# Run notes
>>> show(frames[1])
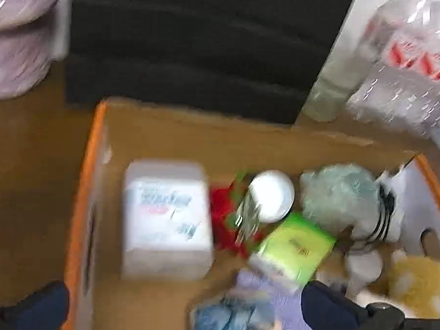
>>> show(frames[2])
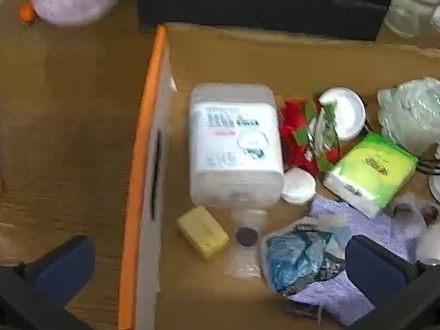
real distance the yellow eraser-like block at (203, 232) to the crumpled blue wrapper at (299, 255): 0.068 m
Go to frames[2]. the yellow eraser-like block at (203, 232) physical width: 0.024 m
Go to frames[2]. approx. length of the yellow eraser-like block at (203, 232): 0.036 m
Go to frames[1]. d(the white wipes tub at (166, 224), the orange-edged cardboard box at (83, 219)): 0.064 m
